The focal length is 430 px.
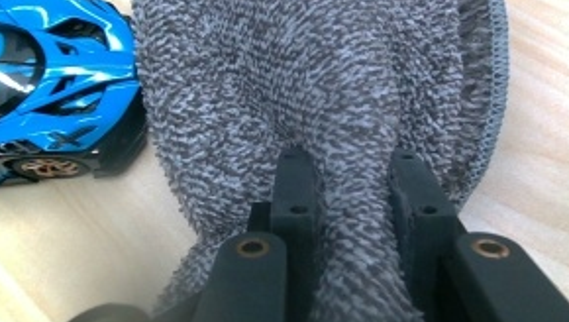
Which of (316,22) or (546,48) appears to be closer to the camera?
(316,22)

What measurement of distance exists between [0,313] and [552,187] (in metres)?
0.181

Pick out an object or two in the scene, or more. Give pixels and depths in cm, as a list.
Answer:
- cloth (324, 85): 9.8 cm

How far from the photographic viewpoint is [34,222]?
147 mm

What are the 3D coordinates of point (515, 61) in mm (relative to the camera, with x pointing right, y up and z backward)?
(85, 37, -152)

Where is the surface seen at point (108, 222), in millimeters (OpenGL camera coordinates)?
(-58, -21, -145)

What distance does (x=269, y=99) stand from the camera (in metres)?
0.104

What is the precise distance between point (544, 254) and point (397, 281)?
77 millimetres

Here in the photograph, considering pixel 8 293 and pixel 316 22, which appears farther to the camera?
pixel 8 293

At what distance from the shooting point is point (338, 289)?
0.079m

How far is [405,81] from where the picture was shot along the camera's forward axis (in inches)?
4.31

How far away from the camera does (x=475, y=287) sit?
61 millimetres

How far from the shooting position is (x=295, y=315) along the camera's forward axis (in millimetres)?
77

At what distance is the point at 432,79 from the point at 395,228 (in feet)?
0.158

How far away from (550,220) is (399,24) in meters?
0.080

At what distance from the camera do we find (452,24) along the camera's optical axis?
121 millimetres

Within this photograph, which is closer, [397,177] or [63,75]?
[397,177]

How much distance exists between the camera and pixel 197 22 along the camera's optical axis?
0.109 m
